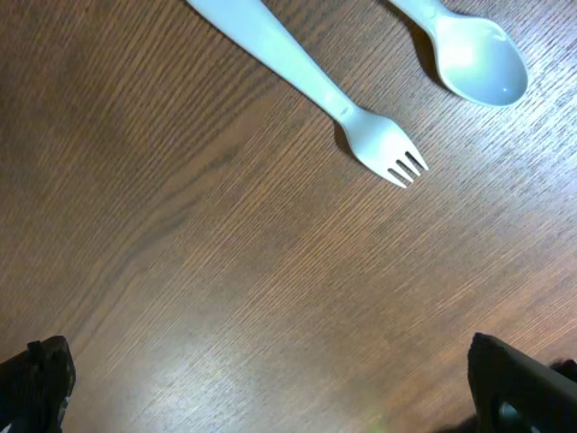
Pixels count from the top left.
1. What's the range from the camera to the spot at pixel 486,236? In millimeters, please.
257 mm or so.
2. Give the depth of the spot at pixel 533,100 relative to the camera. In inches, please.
The spot at pixel 533,100 sits about 8.5 in away.
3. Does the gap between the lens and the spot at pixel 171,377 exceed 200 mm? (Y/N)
Y
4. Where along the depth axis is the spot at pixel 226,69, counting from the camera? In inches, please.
Roughly 7.4 in.
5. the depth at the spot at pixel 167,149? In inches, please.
Around 8.1 in.
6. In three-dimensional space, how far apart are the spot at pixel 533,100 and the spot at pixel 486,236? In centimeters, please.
It comes to 8.6 cm.
